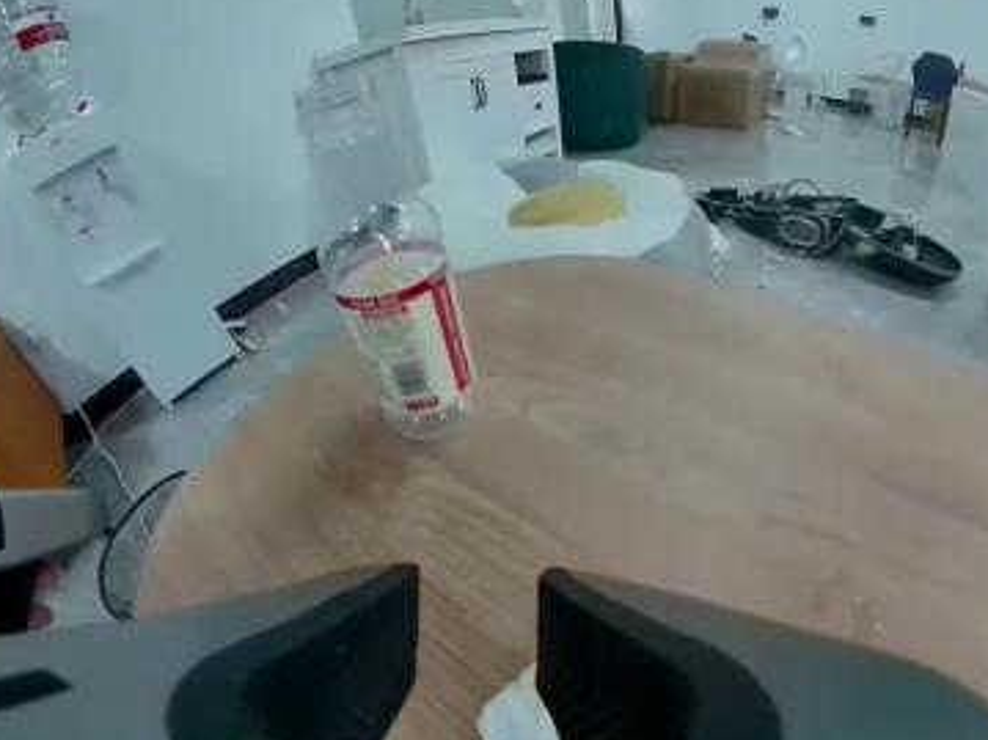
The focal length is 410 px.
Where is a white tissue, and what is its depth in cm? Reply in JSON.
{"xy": [518, 730], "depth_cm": 12.5}
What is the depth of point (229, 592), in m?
0.189
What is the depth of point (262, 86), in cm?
120.6
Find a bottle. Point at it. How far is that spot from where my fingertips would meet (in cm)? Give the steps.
Where the fingertips would meet: pixel (458, 560), depth ≈ 10.7 cm
Bottle: pixel (383, 251), depth ≈ 18.1 cm
Forward = object depth − fingertip depth = 18.1 − 10.7 = 7.4 cm
Right of the fingertips ≈ -3.8 cm
Down from the fingertips ≈ -10.5 cm
Distance = √(forward² + right² + down²) = √(7.4² + (-3.8)² + (-10.5)²) = 13.4 cm
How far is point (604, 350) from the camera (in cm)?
28.5
